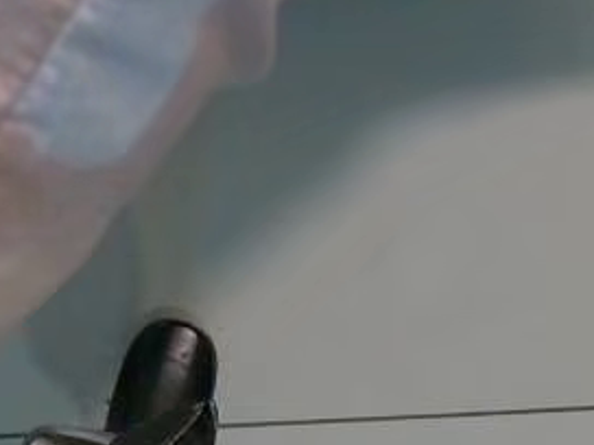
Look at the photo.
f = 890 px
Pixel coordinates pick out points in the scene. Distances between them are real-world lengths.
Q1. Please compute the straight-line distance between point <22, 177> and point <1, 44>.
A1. 2.9 centimeters

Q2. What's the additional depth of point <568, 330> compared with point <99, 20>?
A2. 50.8 centimeters

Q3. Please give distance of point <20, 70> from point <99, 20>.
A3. 1.9 centimeters

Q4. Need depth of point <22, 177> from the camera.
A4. 20.4 centimeters

